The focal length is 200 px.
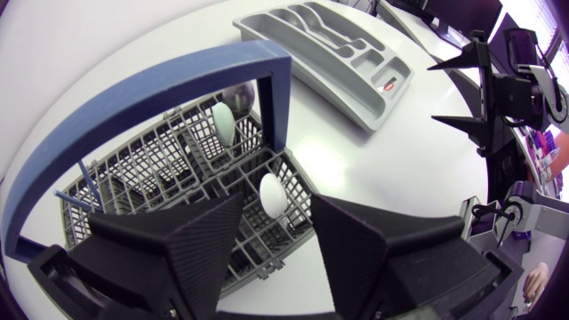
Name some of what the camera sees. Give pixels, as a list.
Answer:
- white rounded handle (272,193)

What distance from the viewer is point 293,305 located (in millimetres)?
188

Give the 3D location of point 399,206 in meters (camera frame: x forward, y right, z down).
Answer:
(0.262, 0.193, 0.096)

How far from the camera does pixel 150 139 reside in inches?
6.09

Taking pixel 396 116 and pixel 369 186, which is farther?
pixel 396 116

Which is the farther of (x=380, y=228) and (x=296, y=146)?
(x=296, y=146)

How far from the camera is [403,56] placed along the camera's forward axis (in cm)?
49.0

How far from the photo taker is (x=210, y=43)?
41.0 centimetres

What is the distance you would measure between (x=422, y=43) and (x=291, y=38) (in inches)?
25.80

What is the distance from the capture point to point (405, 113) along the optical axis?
1.190 feet

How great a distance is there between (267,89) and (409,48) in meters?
0.71

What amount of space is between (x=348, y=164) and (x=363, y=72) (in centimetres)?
22.9

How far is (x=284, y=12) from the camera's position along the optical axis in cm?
42.3

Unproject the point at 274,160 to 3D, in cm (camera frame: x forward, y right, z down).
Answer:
(15.5, -0.1, 1.2)

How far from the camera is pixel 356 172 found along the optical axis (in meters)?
0.28

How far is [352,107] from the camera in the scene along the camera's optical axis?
0.30 m

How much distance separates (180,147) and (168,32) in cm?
47.1

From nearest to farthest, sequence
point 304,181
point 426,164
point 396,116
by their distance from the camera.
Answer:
point 304,181, point 426,164, point 396,116
